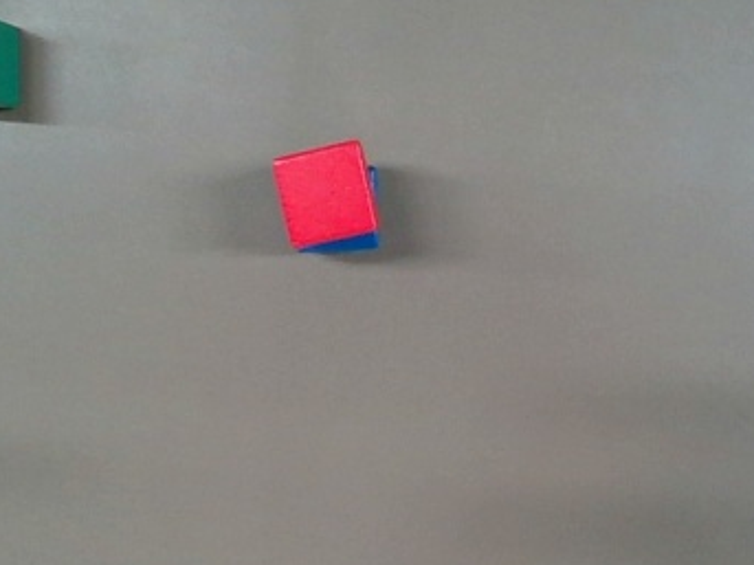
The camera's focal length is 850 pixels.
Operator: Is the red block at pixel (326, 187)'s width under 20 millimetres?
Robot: No
